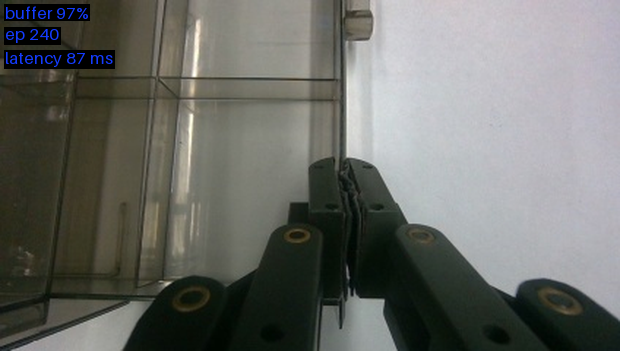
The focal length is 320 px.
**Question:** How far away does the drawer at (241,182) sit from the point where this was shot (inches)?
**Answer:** ~5.0 inches

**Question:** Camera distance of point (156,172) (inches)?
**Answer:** ~5.1 inches

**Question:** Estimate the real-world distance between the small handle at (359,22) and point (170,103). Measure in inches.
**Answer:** ~3.2 inches

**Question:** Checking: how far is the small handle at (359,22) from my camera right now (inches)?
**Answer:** ~4.6 inches

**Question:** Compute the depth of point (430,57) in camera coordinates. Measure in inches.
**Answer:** ~5.1 inches

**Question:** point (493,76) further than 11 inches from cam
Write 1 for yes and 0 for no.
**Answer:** 0

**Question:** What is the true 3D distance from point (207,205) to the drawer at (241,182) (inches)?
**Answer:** ~0.7 inches

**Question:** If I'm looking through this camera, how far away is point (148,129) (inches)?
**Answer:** ~5.2 inches

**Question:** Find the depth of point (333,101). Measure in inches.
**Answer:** ~5.1 inches

